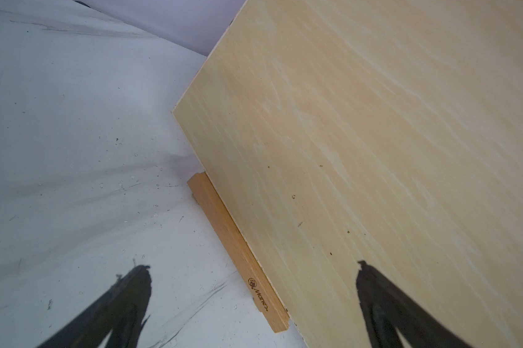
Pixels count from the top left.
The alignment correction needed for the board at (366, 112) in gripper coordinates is 87 mm to the right and 44 mm up.
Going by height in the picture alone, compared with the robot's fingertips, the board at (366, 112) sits higher.
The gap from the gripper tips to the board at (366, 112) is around 142 mm.
